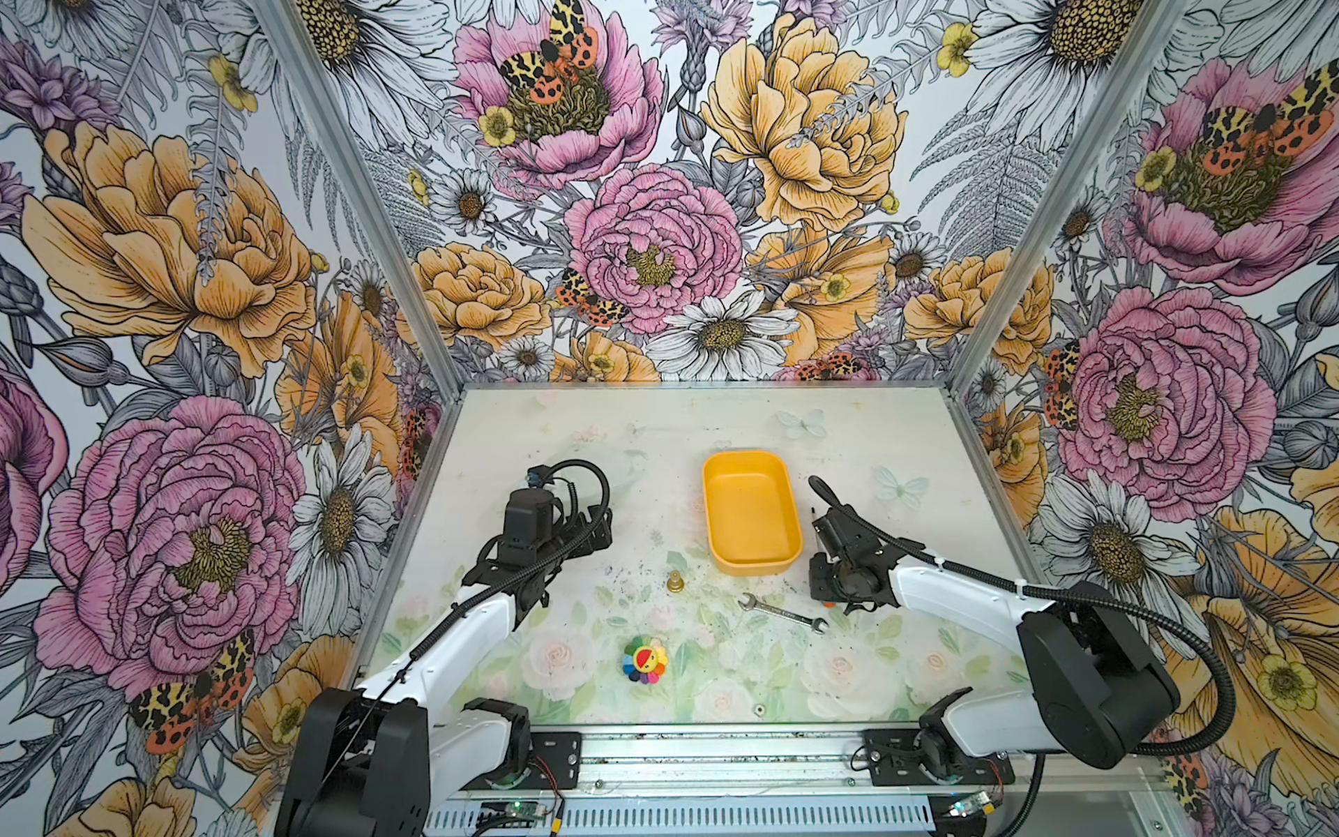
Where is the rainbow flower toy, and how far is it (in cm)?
(646, 658), 83.3 cm
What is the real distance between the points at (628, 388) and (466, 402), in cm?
37.0
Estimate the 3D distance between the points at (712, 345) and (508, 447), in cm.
49.8
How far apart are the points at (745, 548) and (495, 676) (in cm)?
45.8
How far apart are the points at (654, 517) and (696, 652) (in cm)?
26.5
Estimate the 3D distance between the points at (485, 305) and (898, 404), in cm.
93.9
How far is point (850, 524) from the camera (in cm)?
66.6
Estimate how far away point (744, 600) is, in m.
0.908
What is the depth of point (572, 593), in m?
0.923
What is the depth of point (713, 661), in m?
0.846
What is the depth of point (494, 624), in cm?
57.3
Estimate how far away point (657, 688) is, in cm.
81.9
